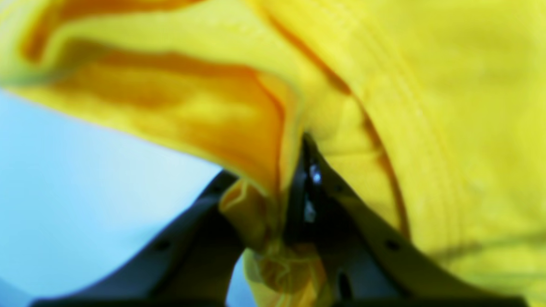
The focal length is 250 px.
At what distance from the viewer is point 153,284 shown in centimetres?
5.0

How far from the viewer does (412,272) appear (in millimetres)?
53

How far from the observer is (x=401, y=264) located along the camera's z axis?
5.5 centimetres

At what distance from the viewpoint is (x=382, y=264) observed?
0.181 feet

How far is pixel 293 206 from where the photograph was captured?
3.70 inches

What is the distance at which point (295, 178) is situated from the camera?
9.4 cm
